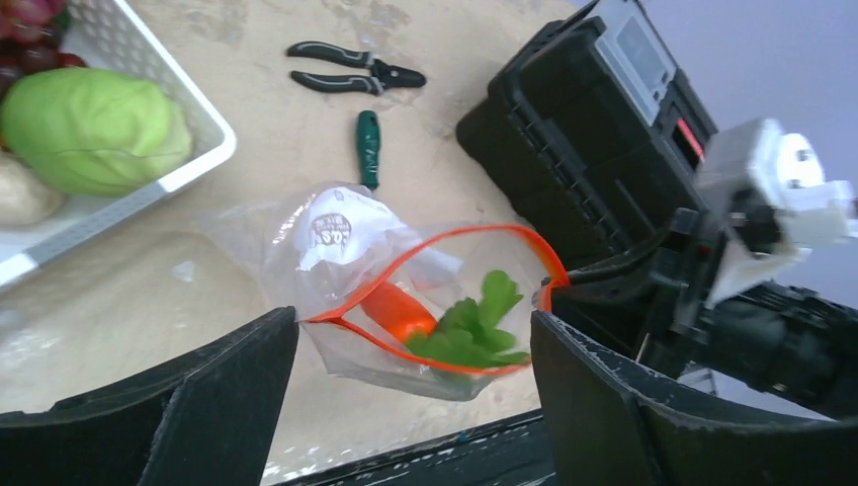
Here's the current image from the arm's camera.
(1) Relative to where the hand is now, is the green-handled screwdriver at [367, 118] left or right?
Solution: left
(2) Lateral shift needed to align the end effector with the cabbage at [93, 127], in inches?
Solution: left 7.8
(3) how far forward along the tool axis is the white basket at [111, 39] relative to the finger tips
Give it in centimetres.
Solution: 25.3
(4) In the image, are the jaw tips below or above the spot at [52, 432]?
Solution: Above.
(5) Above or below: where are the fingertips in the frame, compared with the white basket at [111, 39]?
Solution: Below.
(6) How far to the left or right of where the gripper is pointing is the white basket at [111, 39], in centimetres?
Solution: left 23.7
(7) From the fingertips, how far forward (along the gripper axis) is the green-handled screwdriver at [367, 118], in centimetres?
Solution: 33.2
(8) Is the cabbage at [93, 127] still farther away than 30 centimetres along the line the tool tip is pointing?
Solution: No.
